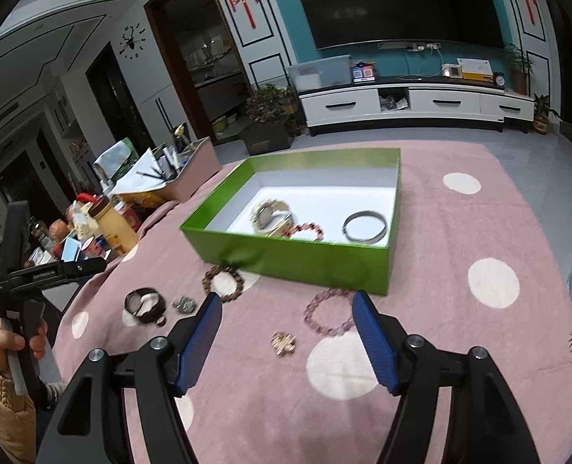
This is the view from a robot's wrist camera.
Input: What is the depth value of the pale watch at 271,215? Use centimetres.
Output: It's roughly 37.9 centimetres from the lens.
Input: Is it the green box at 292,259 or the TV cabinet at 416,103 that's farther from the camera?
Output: The TV cabinet, by depth.
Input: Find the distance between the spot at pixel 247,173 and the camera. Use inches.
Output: It's about 17.3 inches away.
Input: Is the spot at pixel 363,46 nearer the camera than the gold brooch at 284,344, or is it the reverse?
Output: Should be the gold brooch at 284,344.
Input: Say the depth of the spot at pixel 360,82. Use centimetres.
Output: Roughly 144.8 centimetres.
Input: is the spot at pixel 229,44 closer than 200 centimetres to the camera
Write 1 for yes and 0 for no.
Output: 0
